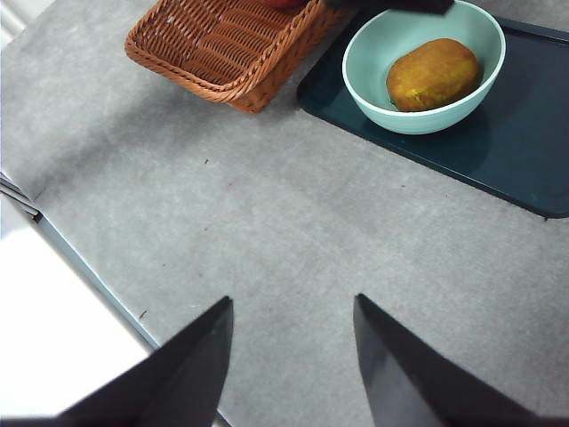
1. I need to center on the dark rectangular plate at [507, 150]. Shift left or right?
Pretty sure it's right.
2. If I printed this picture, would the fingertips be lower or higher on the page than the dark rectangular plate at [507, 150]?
In the picture, the fingertips appear lower than the dark rectangular plate at [507, 150].
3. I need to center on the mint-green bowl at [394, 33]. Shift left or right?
Pretty sure it's right.
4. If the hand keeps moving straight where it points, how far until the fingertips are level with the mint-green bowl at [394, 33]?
Still 0.282 metres.
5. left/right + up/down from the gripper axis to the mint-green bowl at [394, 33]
Shift 0.090 metres to the right and 0.091 metres up.
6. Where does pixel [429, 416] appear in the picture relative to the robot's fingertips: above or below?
In the picture, pixel [429, 416] is below the robot's fingertips.
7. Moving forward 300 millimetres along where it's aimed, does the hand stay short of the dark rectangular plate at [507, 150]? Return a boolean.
False
